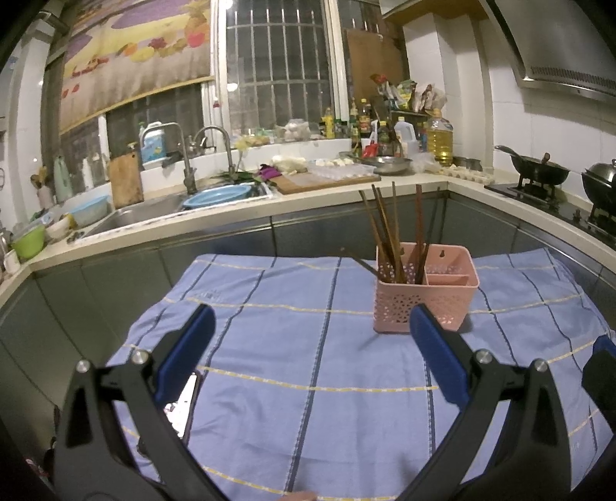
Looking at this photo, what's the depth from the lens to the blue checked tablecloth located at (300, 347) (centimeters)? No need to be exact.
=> 34 centimeters
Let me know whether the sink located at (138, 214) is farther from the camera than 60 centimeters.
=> yes
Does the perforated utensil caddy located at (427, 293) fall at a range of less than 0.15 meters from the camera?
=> no
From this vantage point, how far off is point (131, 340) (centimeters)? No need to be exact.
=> 33 centimeters
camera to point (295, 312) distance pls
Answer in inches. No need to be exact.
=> 16 inches
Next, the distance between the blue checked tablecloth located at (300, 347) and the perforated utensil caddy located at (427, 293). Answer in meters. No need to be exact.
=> 0.20 meters
